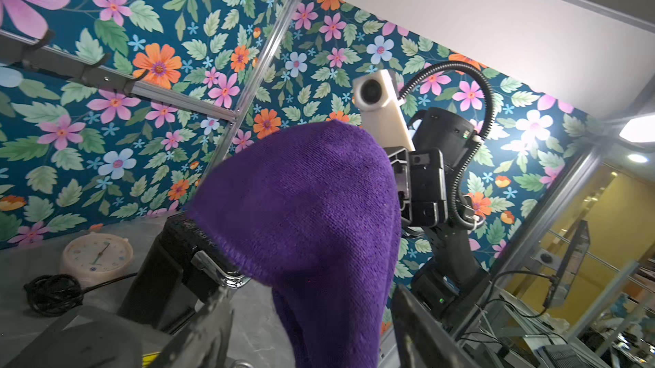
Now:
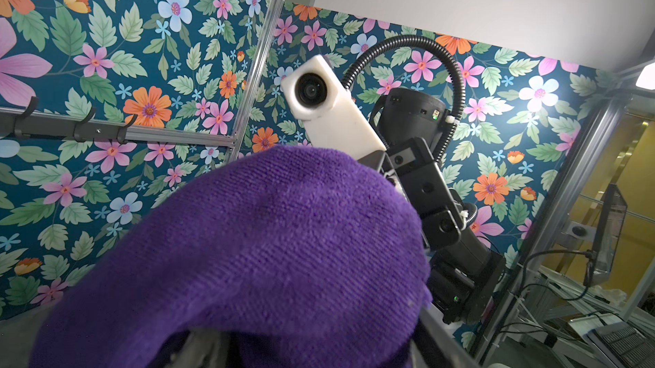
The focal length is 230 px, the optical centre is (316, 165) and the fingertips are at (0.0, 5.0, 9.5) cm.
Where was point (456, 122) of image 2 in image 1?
[480, 142]
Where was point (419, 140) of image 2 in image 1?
[436, 150]
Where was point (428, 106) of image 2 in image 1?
[460, 126]
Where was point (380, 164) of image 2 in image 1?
[395, 153]
